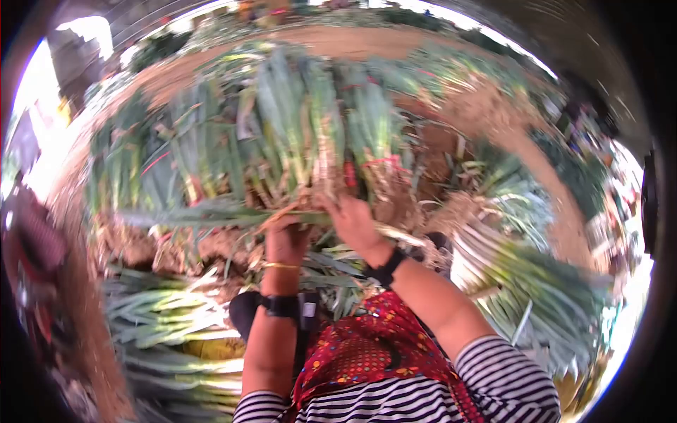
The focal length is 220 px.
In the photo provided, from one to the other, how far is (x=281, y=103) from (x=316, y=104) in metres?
0.152

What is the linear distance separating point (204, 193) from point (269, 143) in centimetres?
36.6

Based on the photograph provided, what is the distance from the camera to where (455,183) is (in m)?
1.217

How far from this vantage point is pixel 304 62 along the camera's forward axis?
0.908 m

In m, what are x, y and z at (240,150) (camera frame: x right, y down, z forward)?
(-0.412, -0.260, 0.919)

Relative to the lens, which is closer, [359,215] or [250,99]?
[359,215]

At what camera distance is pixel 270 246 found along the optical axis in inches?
13.80

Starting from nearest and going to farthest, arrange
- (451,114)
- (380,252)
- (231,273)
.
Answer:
(380,252)
(231,273)
(451,114)

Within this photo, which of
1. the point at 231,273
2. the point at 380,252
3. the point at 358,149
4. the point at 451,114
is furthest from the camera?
the point at 451,114

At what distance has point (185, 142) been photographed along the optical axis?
0.804 metres

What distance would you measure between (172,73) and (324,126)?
2.628 m

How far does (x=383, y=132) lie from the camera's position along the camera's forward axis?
0.919 meters

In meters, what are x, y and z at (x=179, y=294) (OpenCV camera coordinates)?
(-0.662, 0.389, 0.727)

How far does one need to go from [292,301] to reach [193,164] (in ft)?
2.620

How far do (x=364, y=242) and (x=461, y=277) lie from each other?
56.5 centimetres

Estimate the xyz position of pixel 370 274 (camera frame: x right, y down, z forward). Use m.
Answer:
(0.074, 0.124, 0.375)

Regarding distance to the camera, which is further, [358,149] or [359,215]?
[358,149]

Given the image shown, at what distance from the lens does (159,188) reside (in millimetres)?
766

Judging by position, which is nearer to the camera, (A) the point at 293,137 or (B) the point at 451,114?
(A) the point at 293,137

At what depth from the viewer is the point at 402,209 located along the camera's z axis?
95.2 cm

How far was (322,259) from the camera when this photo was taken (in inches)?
31.94

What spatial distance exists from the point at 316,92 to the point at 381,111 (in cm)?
32.0

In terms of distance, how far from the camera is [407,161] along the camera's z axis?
1142mm
